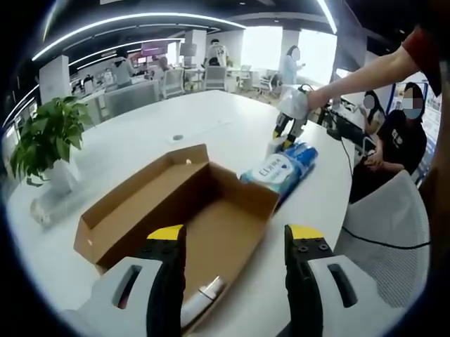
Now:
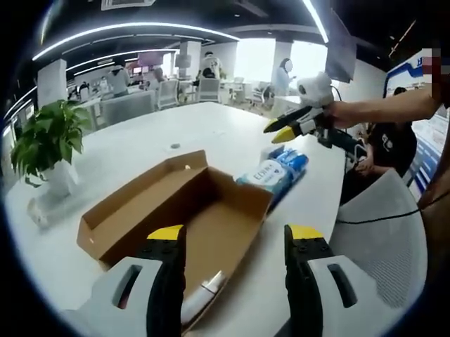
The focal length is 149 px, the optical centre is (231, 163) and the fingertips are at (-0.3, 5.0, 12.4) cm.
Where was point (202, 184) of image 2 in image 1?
[203, 181]
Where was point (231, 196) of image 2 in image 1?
[234, 194]
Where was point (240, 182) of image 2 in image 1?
[244, 180]
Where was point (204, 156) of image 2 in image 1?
[206, 150]
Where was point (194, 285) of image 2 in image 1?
[191, 290]
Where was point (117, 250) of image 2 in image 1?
[115, 251]
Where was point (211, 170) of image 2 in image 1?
[212, 165]
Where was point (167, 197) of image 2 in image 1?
[168, 194]
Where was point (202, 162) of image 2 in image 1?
[204, 157]
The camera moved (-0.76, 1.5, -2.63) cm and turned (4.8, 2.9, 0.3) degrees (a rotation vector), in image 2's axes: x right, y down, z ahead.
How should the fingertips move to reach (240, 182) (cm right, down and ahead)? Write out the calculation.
In image 1: (244, 180)
Lens distortion: too large to triangulate
Depth ≈ 29.9 cm
Right of the camera ≈ 1.8 cm
Down from the camera ≈ 4.0 cm
Offset = (right, down, depth) - fingertips = (1.8, 4.0, 29.9) - (-0.3, 5.0, 12.4) = (2.1, -1.0, 17.5) cm
Would the fingertips close on that exact spot? no
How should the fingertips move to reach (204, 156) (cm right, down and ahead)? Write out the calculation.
In image 1: (206, 150)
Lens distortion: small
Corrected for the turn = (206, 150) rotated by (-4.8, -2.9, -0.3) degrees = (198, 163)
Parallax in y = 163 - 156 = 7 px, too small to triangulate
Depth ≈ 32.6 cm
Right of the camera = (x - centre x) * depth / focal length = (204 - 231) * 32.6 / 149 = -5.9 cm
Down from the camera = (y - centre y) * depth / focal length = (156 - 163) * 32.6 / 149 = -1.5 cm
Offset = (right, down, depth) - fingertips = (-5.9, -1.5, 32.6) - (-0.3, 5.0, 12.4) = (-5.6, -6.5, 20.2) cm
Would the fingertips close on that exact spot? no
